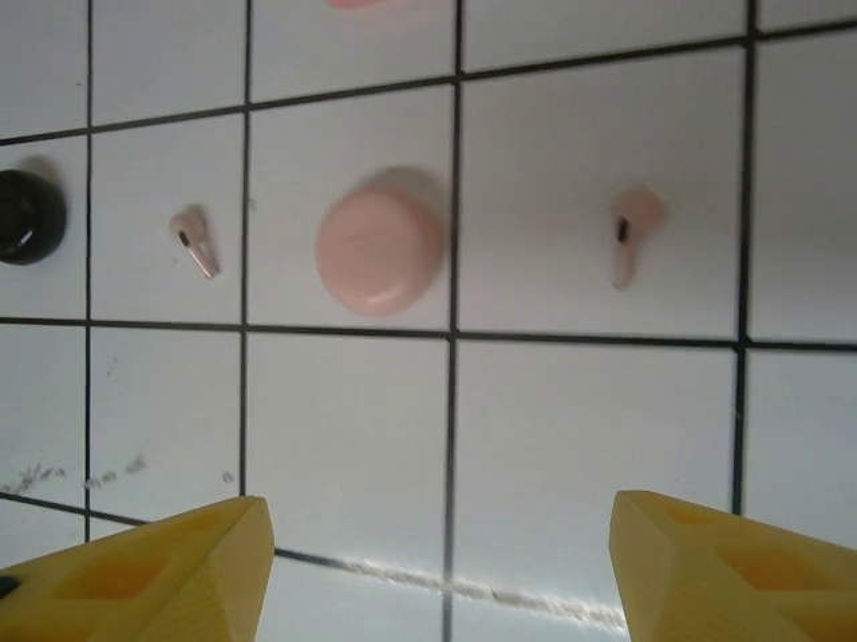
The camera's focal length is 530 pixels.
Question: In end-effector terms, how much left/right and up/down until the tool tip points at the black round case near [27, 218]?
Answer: Left by 8 inches, then up by 0 inches.

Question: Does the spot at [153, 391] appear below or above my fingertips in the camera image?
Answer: Above.

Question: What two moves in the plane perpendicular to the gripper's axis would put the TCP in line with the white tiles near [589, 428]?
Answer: Right by 2 inches, then down by 2 inches.

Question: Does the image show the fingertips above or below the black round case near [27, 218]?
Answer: Below.

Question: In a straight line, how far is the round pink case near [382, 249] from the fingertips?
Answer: 5 inches.

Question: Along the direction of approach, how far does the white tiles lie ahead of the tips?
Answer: 3 inches.

